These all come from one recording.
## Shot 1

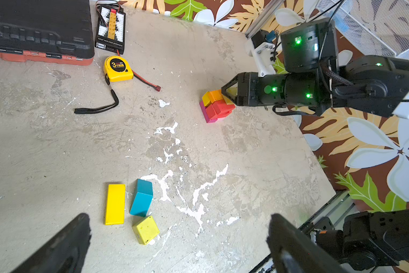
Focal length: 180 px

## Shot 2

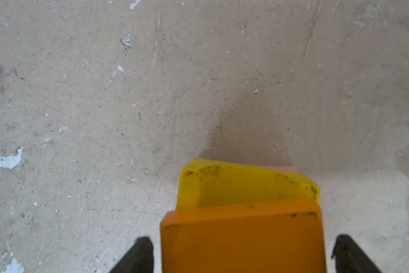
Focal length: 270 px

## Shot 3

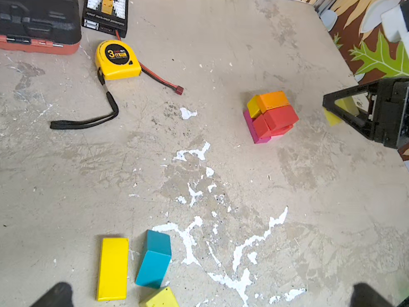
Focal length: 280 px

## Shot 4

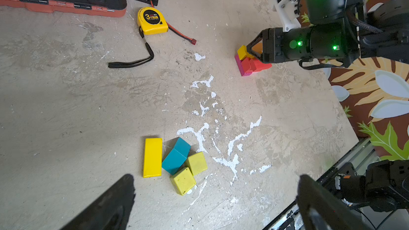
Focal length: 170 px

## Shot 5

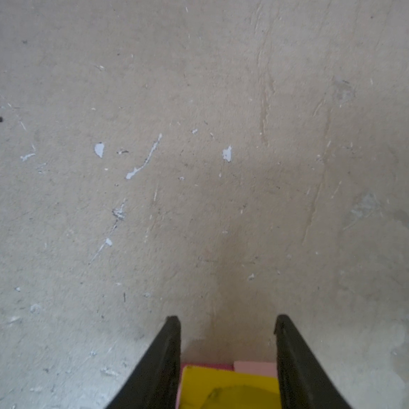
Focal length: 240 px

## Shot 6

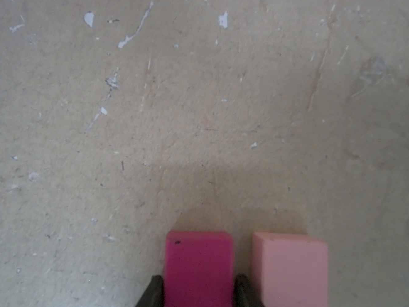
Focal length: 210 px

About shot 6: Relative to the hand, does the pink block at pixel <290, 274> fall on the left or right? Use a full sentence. The pink block at pixel <290, 274> is positioned to the gripper's right.
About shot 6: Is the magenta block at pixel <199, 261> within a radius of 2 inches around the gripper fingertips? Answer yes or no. yes
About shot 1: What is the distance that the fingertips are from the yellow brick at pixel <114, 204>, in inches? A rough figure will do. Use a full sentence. Distance from the claw tips to the yellow brick at pixel <114, 204> is estimated at 10 inches.
